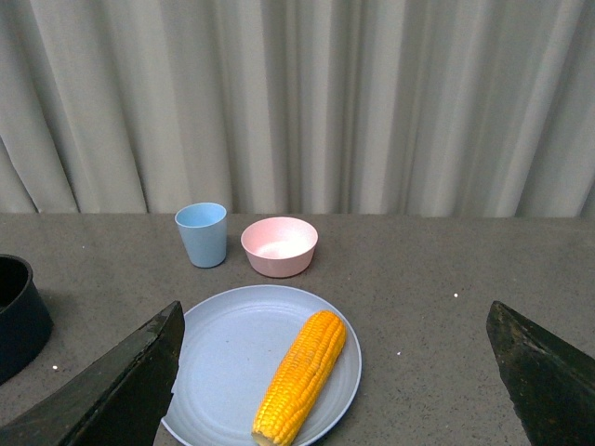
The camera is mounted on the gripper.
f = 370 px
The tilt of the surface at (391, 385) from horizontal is 0°.
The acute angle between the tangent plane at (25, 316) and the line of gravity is 4°.
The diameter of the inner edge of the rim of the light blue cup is 0.07 m.
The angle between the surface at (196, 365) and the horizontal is 4°.
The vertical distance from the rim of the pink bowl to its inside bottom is 0.04 m.
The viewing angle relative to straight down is 60°.
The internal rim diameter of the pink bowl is 0.12 m.
